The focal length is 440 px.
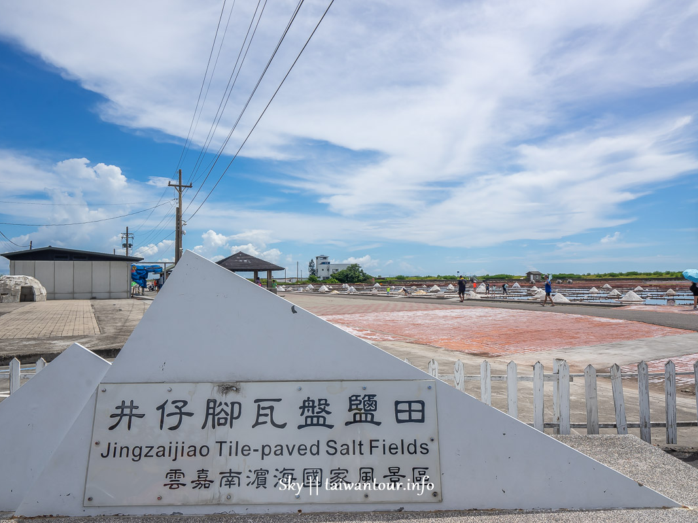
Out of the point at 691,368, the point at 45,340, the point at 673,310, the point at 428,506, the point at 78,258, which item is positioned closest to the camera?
the point at 428,506

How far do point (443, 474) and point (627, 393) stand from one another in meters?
5.25

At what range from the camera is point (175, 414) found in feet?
9.31

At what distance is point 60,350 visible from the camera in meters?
8.43

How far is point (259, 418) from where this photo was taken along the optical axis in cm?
283

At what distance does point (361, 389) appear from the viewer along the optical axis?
289 centimetres

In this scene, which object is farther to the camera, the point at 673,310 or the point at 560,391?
the point at 673,310

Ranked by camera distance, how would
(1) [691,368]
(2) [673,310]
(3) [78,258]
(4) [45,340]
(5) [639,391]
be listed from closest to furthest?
1. (5) [639,391]
2. (1) [691,368]
3. (4) [45,340]
4. (2) [673,310]
5. (3) [78,258]

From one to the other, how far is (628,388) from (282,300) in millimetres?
6611

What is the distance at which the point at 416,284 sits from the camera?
62.8m

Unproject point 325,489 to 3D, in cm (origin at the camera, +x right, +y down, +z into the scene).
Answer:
(-14, 140, 270)

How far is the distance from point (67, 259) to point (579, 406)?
1225 inches

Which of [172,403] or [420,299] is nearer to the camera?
[172,403]

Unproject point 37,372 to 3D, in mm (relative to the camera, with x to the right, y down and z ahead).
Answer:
(-2567, 917, 3669)

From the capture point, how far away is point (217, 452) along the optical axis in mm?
2761

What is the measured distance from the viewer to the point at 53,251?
2794 cm

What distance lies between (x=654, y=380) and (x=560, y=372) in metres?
4.33

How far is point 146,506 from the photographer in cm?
268

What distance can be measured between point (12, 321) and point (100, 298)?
1637cm

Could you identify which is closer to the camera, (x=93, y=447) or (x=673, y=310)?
(x=93, y=447)

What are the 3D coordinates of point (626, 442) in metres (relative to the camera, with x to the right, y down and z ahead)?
(2.51, 1.64, 3.92)

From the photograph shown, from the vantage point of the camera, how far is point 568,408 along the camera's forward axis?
4263 millimetres

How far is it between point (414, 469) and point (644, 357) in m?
8.43
